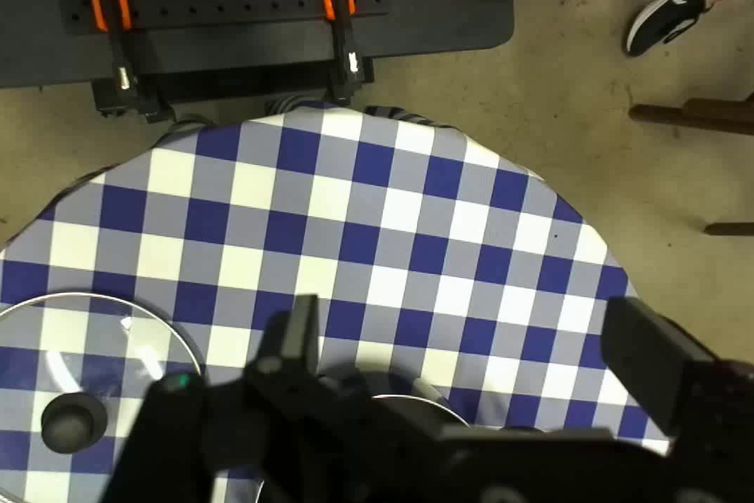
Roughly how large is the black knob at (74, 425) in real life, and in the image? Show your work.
Real size ~ 5.7 cm
Endpoints: (74, 393), (74, 452)
Size in the image = 452 - 393 = 59 px
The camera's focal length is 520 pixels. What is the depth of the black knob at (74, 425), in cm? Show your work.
Distance from the camera = focal length * real size / size in the image = 520 * 5.7 / 59 = 50.2 cm
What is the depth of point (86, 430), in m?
0.496
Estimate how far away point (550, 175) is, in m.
1.367
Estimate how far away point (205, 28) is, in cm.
49.1
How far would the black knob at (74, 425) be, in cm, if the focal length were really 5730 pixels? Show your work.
Distance from the camera = focal length * real size / size in the image = 5730 * 5.7 / 59 = 553.6 cm
